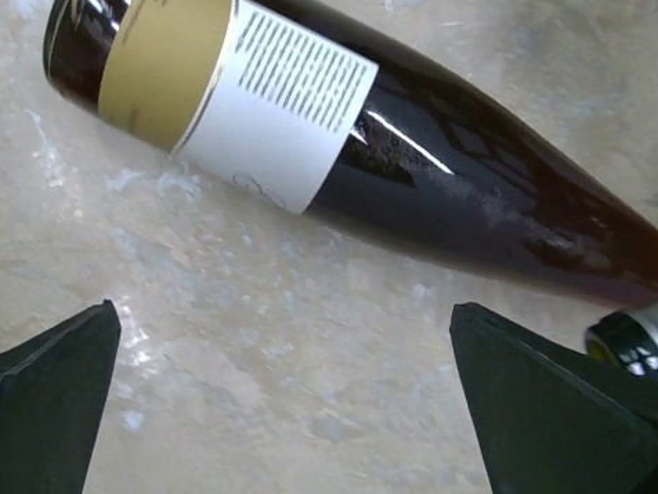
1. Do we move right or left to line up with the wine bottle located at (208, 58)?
left
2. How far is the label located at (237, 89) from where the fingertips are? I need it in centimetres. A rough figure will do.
8
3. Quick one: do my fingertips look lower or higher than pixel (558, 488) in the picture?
higher
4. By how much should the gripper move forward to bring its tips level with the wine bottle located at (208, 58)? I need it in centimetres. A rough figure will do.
8
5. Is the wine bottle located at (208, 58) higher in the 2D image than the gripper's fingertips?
yes
